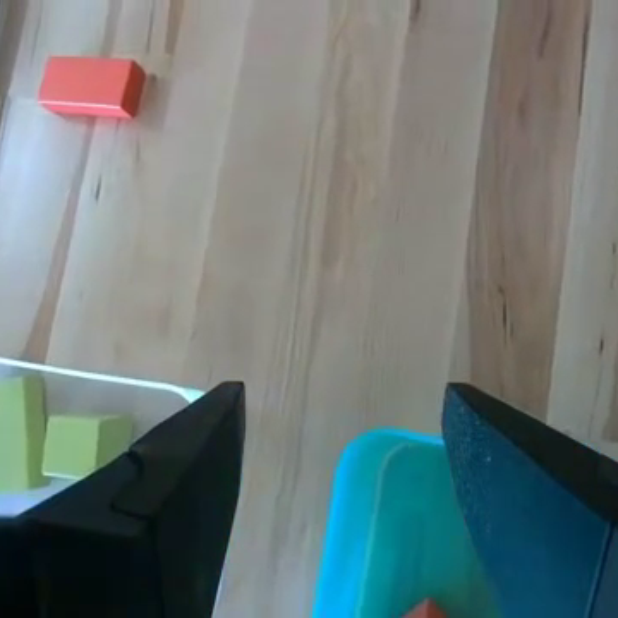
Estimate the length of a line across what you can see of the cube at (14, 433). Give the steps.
Real size ≈ 6.0 cm
Endpoints: (12, 379), (17, 490)
Apparent size = √((17 - 12)² + (490 - 379)²) = 111 px
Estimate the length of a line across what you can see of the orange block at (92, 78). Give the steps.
Real size ≈ 3.4 cm
Endpoints: (91, 116), (94, 58)
Apparent size = √((94 - 91)² + (116 - 58)²) = 58 px
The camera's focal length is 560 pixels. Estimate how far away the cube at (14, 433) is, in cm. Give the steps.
Depth = focal length × real size / apparent size = 560 × 6.0 / 111 = 30.3 cm
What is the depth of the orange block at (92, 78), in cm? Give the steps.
Depth = focal length × real size / apparent size = 560 × 3.4 / 58 = 32.8 cm
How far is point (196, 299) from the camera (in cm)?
30.1
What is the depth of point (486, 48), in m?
0.278
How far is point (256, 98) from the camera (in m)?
0.309
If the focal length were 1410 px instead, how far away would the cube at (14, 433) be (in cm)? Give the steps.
Depth = focal length × real size / apparent size = 1410 × 6.0 / 111 = 76.2 cm
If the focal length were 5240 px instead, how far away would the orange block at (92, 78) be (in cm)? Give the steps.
Depth = focal length × real size / apparent size = 5240 × 3.4 / 58 = 307.2 cm
